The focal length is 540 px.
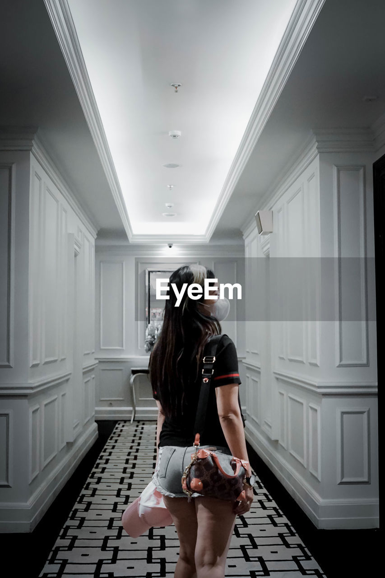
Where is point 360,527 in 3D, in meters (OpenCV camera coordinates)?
(1.04, 1.48, 3.36)

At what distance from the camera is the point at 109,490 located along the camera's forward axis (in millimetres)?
4191

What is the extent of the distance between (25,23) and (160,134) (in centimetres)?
225

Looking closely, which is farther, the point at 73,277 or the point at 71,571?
the point at 73,277

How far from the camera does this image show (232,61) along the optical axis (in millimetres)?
3359

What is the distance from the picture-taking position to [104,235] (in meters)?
7.41

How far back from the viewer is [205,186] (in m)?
6.07

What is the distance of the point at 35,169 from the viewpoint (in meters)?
3.62

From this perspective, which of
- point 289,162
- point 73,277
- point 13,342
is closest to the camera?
point 13,342

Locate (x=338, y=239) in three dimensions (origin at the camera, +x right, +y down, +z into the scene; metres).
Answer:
(0.94, -0.32, 3.51)

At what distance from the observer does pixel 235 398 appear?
162 cm

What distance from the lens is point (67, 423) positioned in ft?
15.3

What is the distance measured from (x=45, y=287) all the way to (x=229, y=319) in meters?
4.43

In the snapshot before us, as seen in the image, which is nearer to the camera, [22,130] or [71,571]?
[71,571]

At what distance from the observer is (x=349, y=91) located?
9.69ft

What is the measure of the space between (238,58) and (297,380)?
2238mm

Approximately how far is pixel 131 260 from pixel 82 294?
95.2 inches

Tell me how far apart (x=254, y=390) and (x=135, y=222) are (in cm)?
322

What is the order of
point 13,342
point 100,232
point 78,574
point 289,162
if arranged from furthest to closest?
point 100,232
point 289,162
point 13,342
point 78,574

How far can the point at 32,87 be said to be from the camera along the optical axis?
9.56 feet

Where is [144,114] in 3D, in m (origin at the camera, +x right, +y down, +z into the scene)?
(-0.36, -1.32, 4.09)

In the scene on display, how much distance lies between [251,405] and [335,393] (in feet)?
9.90

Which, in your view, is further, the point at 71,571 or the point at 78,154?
the point at 78,154
